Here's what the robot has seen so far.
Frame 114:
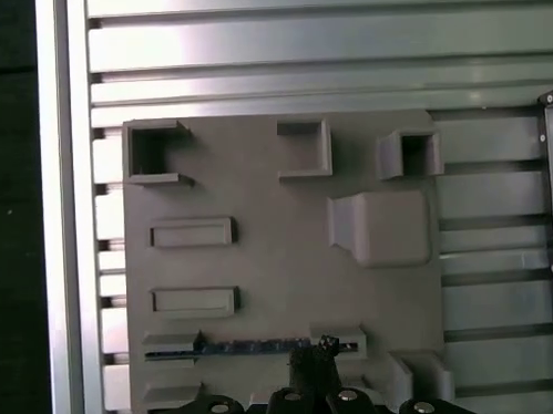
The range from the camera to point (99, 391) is 31.0 centimeters.
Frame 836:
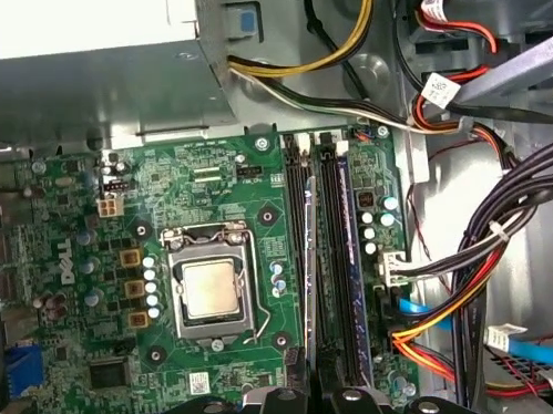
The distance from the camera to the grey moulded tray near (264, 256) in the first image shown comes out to 30.4 centimeters.
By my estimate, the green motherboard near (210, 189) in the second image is 26.3 centimeters from the camera.
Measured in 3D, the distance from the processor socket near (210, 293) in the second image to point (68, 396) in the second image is 10.6 centimeters.
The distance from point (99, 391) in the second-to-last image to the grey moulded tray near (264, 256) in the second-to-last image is 14.9 centimeters.
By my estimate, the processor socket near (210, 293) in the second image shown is 25.8 centimeters from the camera.
